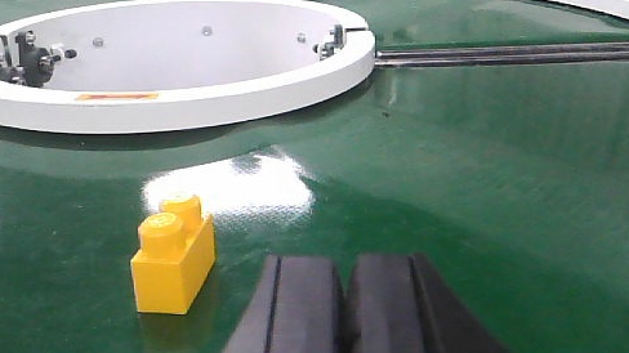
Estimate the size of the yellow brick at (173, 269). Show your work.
True span ≈ 6.9 cm
Edges: (173, 200), (173, 313)
Span in the image = 313 − 200 = 113 px
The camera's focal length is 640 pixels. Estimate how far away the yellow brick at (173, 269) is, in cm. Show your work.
Depth = focal length × true span ÷ span in the image = 640 × 6.9 ÷ 113 = 39.1 cm
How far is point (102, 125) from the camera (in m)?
0.649
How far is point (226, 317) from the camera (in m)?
0.390
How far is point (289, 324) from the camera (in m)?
0.091
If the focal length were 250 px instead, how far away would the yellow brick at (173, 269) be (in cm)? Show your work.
Depth = focal length × true span ÷ span in the image = 250 × 6.9 ÷ 113 = 15.3 cm
